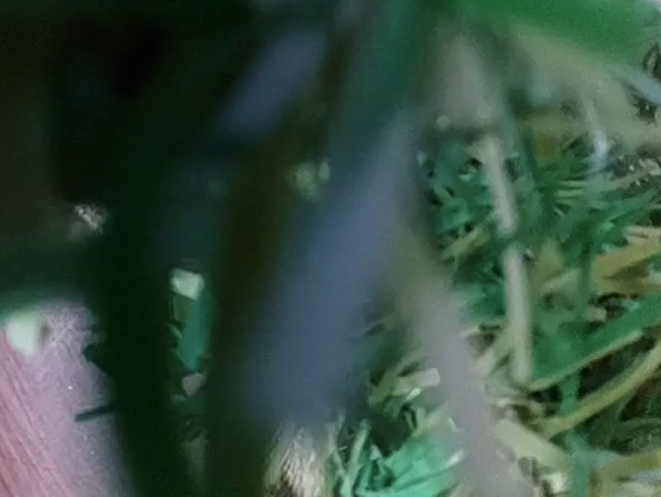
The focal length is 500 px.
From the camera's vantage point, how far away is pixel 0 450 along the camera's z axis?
0.256m

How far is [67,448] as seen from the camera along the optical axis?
0.838ft

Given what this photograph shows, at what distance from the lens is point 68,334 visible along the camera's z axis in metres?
0.275

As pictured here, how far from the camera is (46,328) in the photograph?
10.90 inches

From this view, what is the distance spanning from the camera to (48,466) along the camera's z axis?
252mm

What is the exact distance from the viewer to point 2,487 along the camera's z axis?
249mm

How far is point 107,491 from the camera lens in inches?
9.75

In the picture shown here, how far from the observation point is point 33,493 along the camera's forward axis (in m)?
0.247

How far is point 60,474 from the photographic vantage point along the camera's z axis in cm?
25.1
